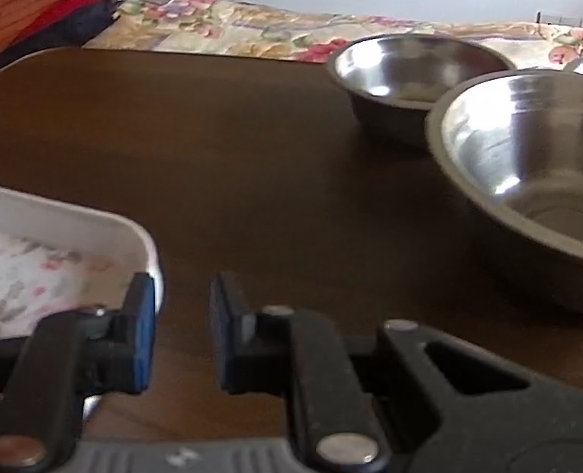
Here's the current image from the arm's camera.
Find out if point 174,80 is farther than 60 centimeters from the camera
No
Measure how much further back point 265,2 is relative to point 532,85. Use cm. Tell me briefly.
Around 158.4 centimeters deeper.
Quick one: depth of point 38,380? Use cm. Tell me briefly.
6.7 centimeters from the camera.
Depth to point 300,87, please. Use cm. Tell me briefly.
About 36.0 centimeters.
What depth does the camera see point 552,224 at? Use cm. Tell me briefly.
That's 24.3 centimeters.
